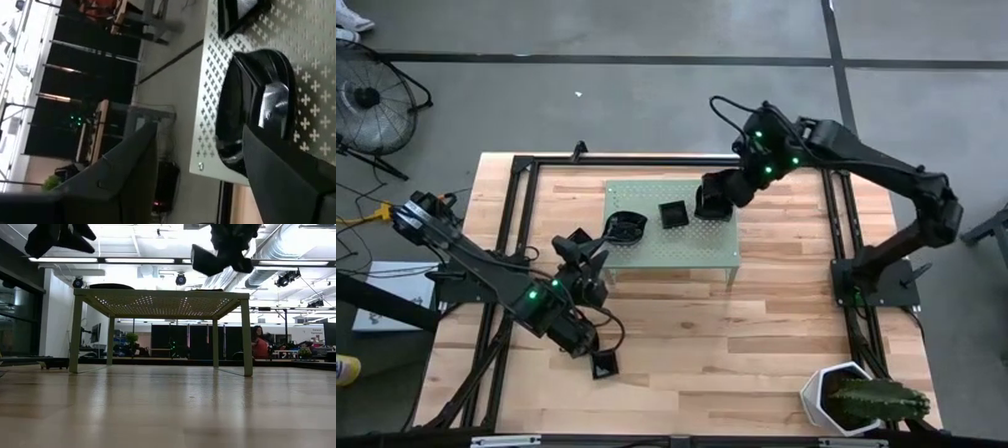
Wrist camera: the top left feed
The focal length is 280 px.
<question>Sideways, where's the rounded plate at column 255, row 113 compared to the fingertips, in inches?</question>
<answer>right 1.7</answer>
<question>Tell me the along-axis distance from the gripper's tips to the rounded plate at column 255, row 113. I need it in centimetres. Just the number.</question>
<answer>8.4</answer>
